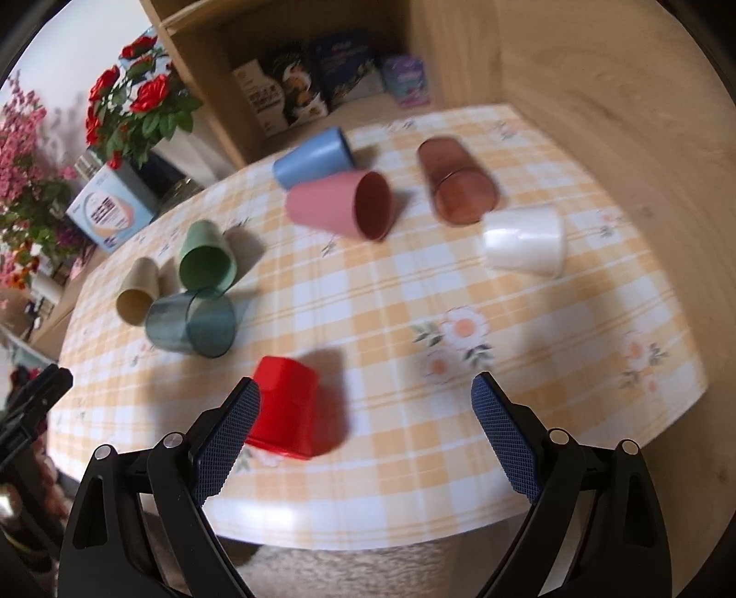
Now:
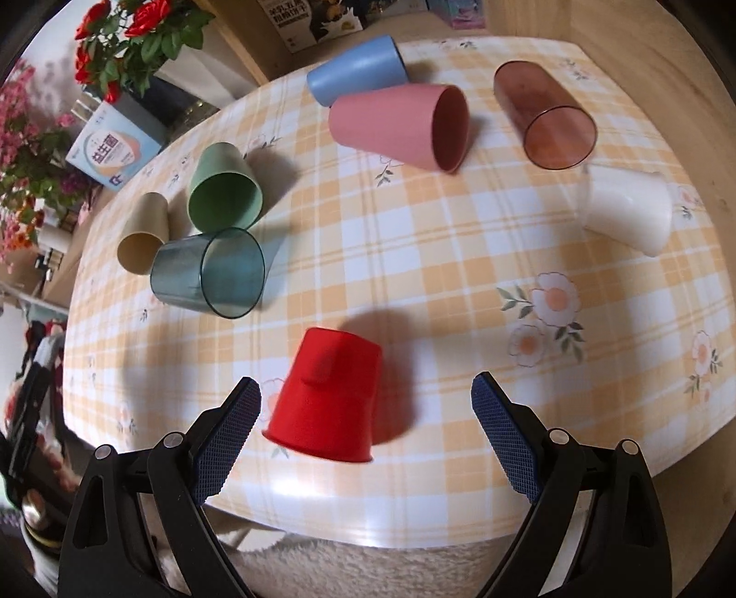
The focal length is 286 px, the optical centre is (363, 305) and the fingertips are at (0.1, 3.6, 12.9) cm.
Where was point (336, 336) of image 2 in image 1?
[292, 365]
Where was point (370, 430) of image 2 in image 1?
[312, 445]
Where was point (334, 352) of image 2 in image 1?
[290, 377]
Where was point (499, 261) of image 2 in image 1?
[412, 304]
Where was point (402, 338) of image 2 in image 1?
[336, 369]
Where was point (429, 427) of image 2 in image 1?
[360, 438]
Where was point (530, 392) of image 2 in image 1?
[442, 405]
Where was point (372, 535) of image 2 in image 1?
[321, 538]
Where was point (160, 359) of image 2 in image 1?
[148, 397]
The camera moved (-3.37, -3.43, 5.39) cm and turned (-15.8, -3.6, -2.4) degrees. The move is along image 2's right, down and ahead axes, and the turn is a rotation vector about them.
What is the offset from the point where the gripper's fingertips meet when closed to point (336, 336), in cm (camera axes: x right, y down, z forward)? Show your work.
In image 1: (292, 365)
Lens distortion: small
With the camera's turn undone = (292, 365) rotated by (15.8, 3.6, 2.4) degrees = (311, 282)
Parallax in y = 282 - 336 = -54 px
Pixels from centre = 282 - 305 = -23 px
Depth = (focal length · move down - pixels from centre · move ahead) / parallax = (286 · (-3.43) - (-23) · 5.39) / (-54) = (-980.98 - (-123.97)) / (-54) = -857.01 / (-54) = 15.9 cm
Right of the camera = (x - centre x) · depth / focal length = (336 - 363) · 15.9 / 286 = -1.5 cm
Down from the camera = (y - centre y) · depth / focal length = (336 - 305) · 15.9 / 286 = 1.7 cm
From the fingertips = (right, down, depth) - fingertips = (-1.5, 1.7, 15.9) - (0.1, 3.6, 12.9) = (-1.6, -1.9, 3.0) cm
Between the fingers? no
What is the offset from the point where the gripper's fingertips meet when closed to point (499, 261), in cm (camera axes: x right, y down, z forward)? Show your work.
In image 1: (412, 304)
Lens distortion: too large to triangulate
Depth ≈ 17.9 cm
Right of the camera ≈ 9.3 cm
Down from the camera ≈ -3.0 cm
From the fingertips = (right, down, depth) - fingertips = (9.3, -3.0, 17.9) - (0.1, 3.6, 12.9) = (9.2, -6.6, 5.0) cm
Between the fingers? no
